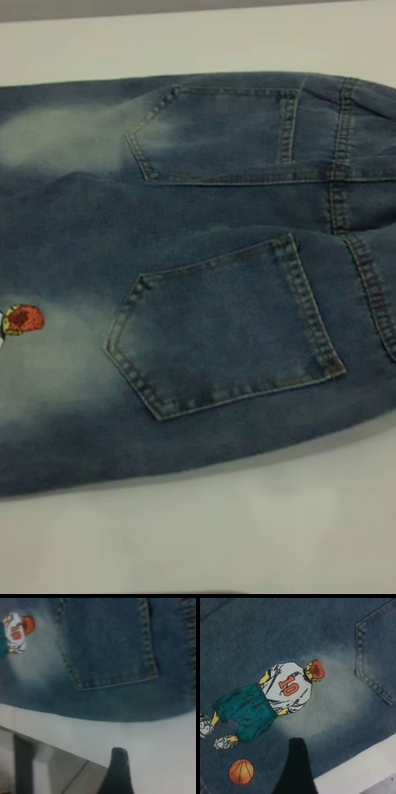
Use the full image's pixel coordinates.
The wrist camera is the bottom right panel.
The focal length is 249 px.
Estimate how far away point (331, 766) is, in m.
0.280
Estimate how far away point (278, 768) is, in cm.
27.2
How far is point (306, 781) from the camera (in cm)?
8.7
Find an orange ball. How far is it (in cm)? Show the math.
Location: (241, 771)
Opposite edges: (241, 759), (241, 784)
Span in pixels = 784 − 759 = 25 px
Real span ≈ 2.6 cm
Distance = focal length × real span / span in pixels = 249 × 2.6 / 25 = 25.9 cm
